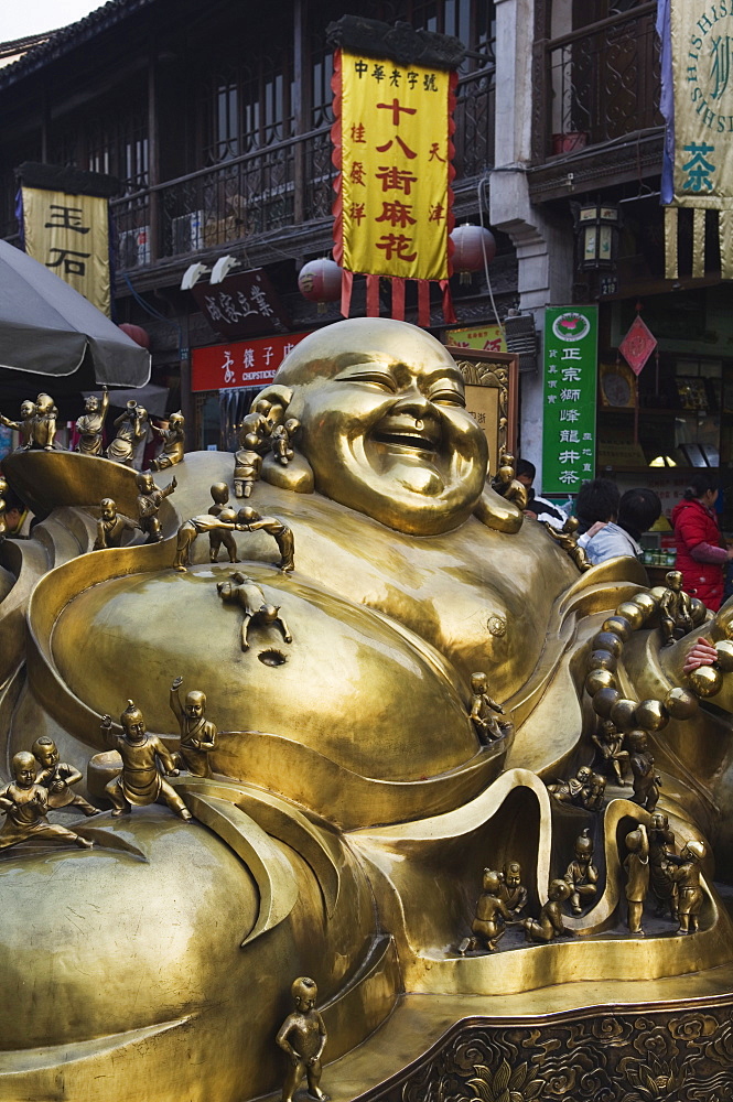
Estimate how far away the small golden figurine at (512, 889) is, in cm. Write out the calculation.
Opposite edges: (506, 863), (519, 914)
Real size ≈ 9.4 cm
Apparent size = √((519 − 506)² + (914 − 863)²) = 53 px
Focal length ≈ 1180 px
Distance = focal length × real size / apparent size = 1180 × 9.4 / 53 = 209.3 cm
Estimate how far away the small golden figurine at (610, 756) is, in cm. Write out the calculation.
Opposite edges: (602, 719), (622, 786)
Real size ≈ 14.3 cm
Apparent size = √((622 − 602)² + (786 − 719)²) = 70 px
Distance = focal length × real size / apparent size = 1180 × 14.3 / 70 = 241.1 cm
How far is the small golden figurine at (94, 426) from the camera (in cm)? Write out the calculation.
Opposite edges: (103, 389), (95, 455)
Real size ≈ 13.9 cm
Apparent size = √((103 − 95)² + (455 − 389)²) = 66 px
Distance = focal length × real size / apparent size = 1180 × 13.9 / 66 = 248.5 cm
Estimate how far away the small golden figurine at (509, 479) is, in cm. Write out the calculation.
Opposite edges: (502, 452), (524, 511)
Real size ≈ 15.1 cm
Apparent size = √((524 − 502)² + (511 − 452)²) = 63 px
Distance = focal length × real size / apparent size = 1180 × 15.1 / 63 = 282.8 cm
